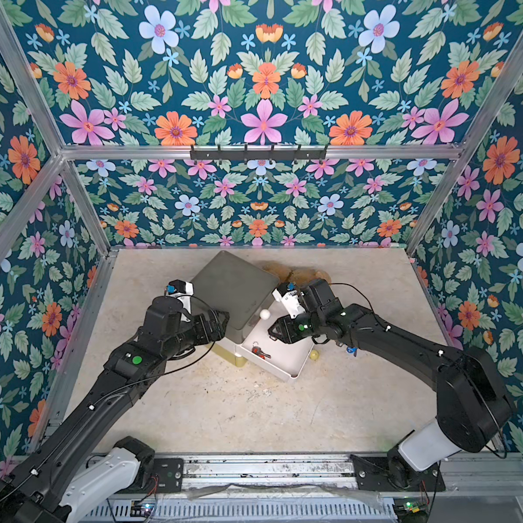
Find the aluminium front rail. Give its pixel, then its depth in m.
(228, 487), 0.740 m
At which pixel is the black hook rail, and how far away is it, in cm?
(219, 154), 94.0 cm
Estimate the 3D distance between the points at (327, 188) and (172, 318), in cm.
75.0
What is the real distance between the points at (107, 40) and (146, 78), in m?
0.108
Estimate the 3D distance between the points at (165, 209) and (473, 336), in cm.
106.4
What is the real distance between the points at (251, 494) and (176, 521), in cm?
17.4
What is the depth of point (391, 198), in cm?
110.8
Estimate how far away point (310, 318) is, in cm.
73.8
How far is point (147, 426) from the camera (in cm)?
83.7
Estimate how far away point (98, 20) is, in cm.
71.7
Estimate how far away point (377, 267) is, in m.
1.181
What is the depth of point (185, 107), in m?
0.864
